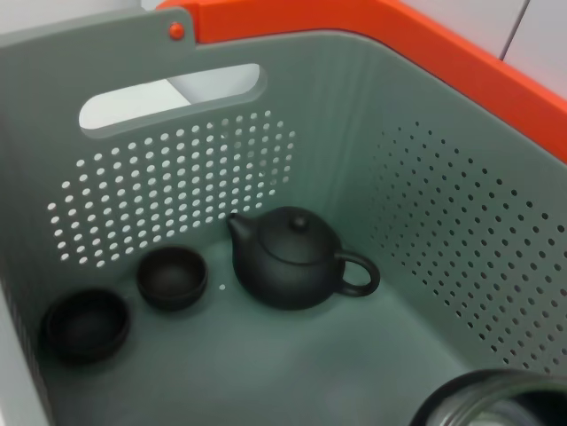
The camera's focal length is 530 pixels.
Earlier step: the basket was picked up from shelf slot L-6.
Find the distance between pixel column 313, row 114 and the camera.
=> 373 millimetres
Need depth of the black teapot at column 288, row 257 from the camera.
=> 366 millimetres
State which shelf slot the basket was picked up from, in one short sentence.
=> The basket was picked up from shelf slot L-6.
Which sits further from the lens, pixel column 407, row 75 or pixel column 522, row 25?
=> pixel column 407, row 75
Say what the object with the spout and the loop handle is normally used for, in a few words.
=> Brewing and pouring tea
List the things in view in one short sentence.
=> There is a black teapot, two small dark cups, a grey-green basket with an orange handle, and part of a dark round object at the bottom right edge.
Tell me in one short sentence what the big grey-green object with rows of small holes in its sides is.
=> It is a plastic basket.
